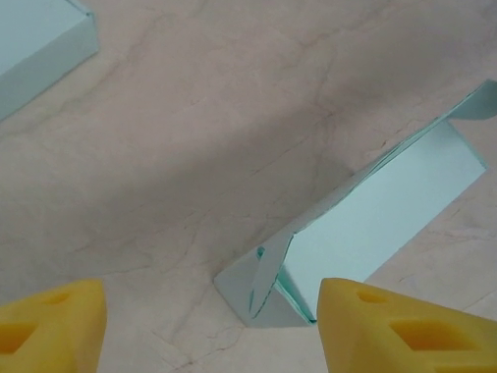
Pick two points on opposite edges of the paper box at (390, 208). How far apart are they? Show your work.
Actual span ≈ 18.0 cm
Endpoints: (239, 317), (473, 149)
Span in the image = √((473 − 239)² + (317 − 149)²) = 288 px
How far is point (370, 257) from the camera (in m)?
0.19
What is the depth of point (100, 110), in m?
0.32
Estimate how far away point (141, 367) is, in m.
0.24
